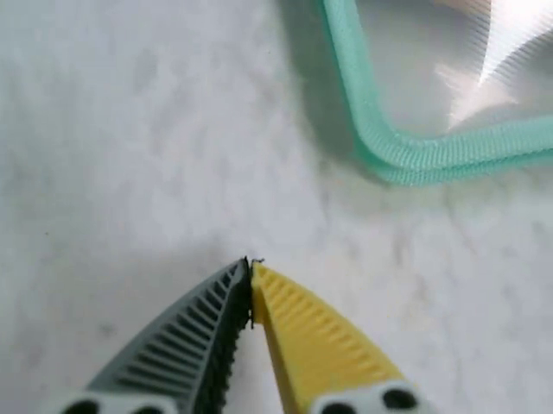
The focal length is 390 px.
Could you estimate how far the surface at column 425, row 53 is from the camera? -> About 16.7cm from the camera.
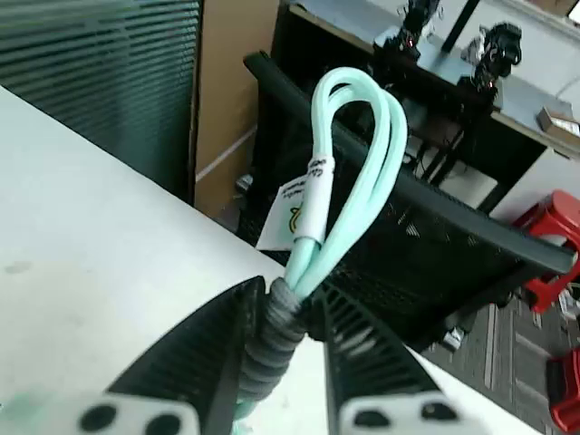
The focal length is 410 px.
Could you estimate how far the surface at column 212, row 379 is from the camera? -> About 8.7cm from the camera.
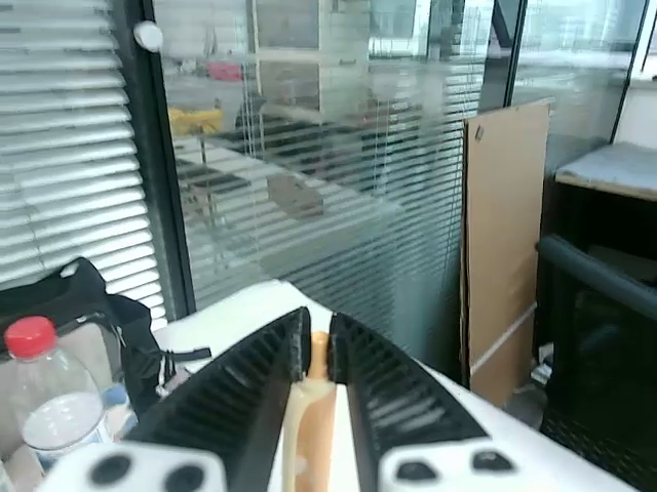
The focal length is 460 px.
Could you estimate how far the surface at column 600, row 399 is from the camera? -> About 66.0cm from the camera.
